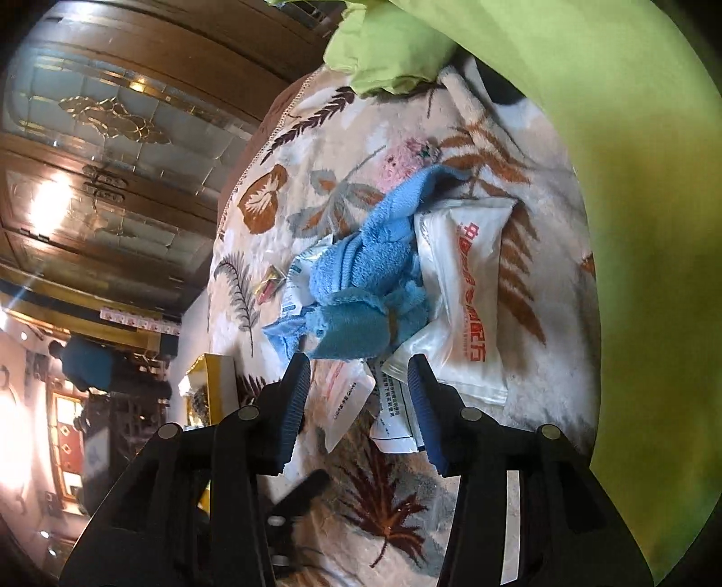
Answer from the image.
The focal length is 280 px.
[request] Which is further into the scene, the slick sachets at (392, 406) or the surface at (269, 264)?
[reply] the surface at (269, 264)
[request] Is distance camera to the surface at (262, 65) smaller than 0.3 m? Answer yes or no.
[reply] no
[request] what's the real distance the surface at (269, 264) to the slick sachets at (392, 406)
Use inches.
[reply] 9.4 in
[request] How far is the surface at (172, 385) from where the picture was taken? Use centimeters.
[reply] 232.5 cm
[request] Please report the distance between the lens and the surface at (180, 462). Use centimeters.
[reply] 5.5 cm
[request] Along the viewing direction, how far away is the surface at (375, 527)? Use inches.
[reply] 6.5 in
